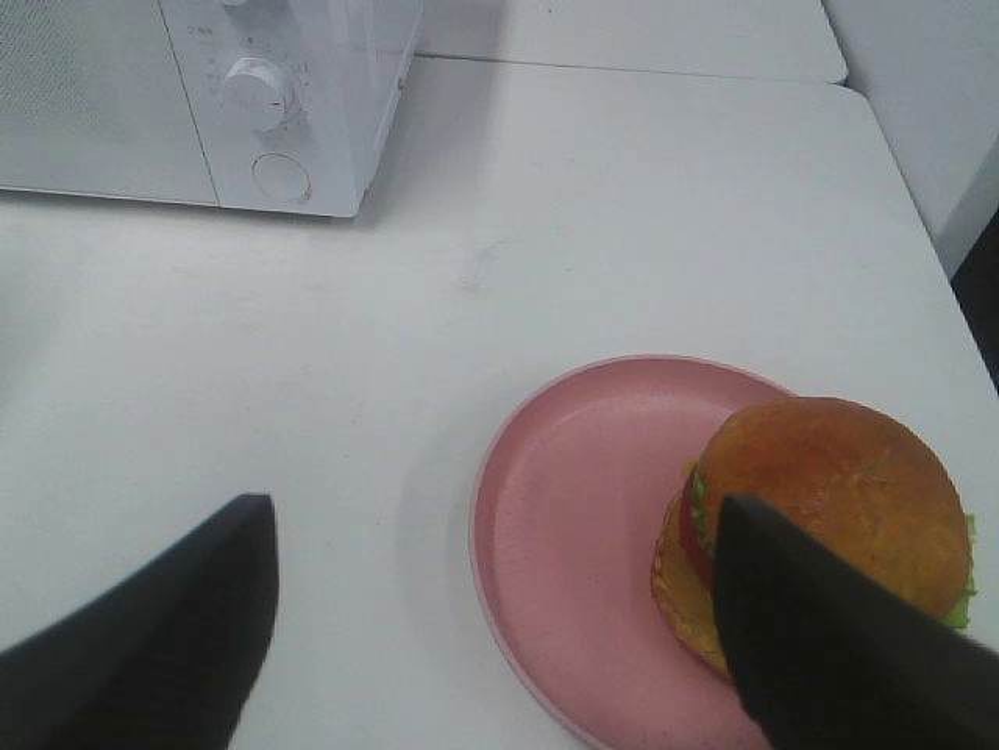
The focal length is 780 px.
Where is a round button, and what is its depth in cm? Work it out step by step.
Location: (283, 178)
Edges: (255, 178), (308, 178)
Size in the image = 308 - 255 = 53 px
Physical size ≈ 3.4 cm
Depth = focal length * physical size / size in the image = 780 * 3.4 / 53 = 50.0 cm
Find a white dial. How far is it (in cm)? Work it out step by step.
Location: (258, 89)
Edges: (222, 94), (295, 94)
Size in the image = 295 - 222 = 73 px
Physical size ≈ 4.0 cm
Depth = focal length * physical size / size in the image = 780 * 4.0 / 73 = 42.7 cm
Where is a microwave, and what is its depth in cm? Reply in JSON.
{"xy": [209, 102], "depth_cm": 46.2}
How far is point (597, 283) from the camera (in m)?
0.51
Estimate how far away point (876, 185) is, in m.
0.59
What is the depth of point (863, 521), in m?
0.28
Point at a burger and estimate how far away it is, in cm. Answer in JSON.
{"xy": [848, 472], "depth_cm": 29.0}
